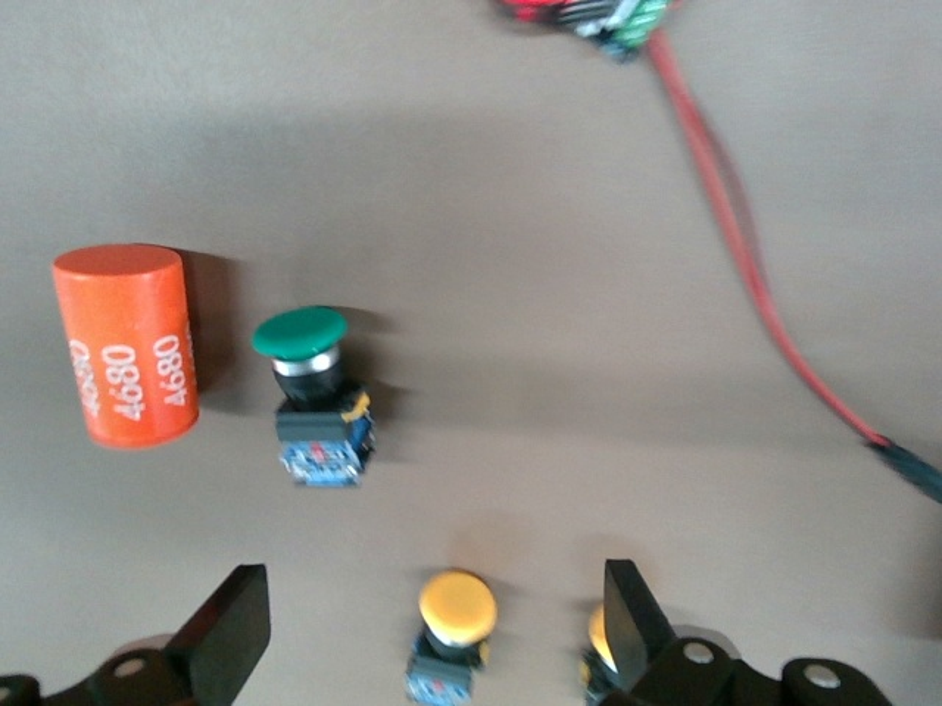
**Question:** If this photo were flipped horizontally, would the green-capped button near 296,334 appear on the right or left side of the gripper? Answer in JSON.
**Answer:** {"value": "right"}

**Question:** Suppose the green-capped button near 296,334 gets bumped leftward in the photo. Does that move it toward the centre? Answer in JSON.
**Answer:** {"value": "no"}

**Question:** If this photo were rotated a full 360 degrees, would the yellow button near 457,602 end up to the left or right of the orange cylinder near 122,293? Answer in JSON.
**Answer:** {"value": "right"}

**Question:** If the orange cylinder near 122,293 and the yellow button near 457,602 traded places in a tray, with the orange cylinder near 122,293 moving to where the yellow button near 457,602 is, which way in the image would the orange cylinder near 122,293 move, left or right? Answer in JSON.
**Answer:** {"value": "right"}

